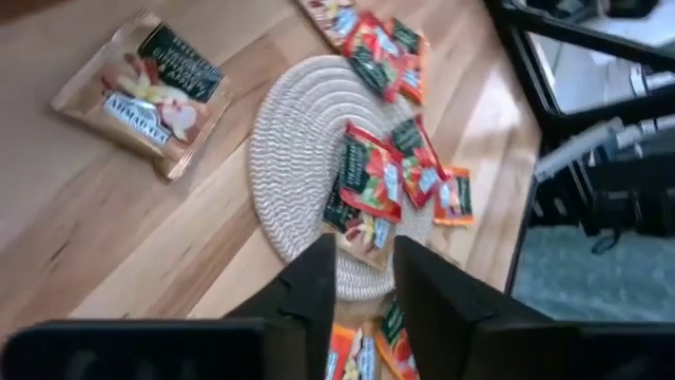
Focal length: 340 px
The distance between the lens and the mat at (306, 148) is 0.243 meters.
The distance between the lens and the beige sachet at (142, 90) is 0.180 meters.
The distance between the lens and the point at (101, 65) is 0.170 meters.
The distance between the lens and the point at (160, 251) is 0.179 meters.
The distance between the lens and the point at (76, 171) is 0.159 meters.
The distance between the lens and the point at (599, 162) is 2.446 meters.
